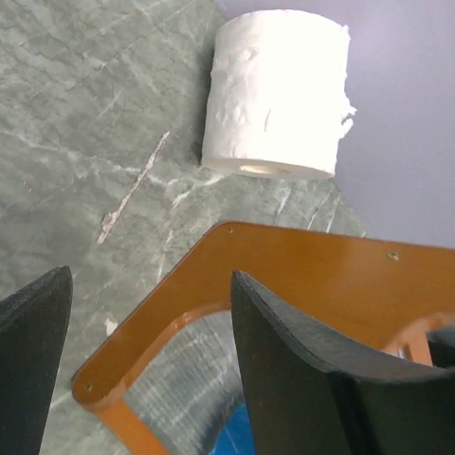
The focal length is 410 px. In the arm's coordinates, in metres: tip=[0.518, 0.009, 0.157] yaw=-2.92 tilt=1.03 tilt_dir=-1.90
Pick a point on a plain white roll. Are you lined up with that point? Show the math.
Plain white roll: pixel (281, 109)
Going straight down, the gripper lands at: (9, 245)
Error right in the image ~ 0.146 m
Error up in the image ~ 0.089 m
Image right, in the arm's axes = (cos(yaw), sin(yaw)) = (cos(-2.92), sin(-2.92)) = (-0.976, -0.220)
Image up, in the arm's axes = (-sin(yaw), cos(yaw)) = (0.220, -0.976)
Move = error right * image right + error up * image up = 0.146 * (-0.976, -0.220) + 0.089 * (0.220, -0.976) = (-0.123, -0.119) m
Goal = tip + move = (0.518, 0.009) + (-0.123, -0.119) = (0.395, -0.110) m
Length of the move = sqrt((-0.123)**2 + (-0.119)**2) = 0.171 m
Lined up (within 0.02 m)? 0.171 >= 0.02, so no
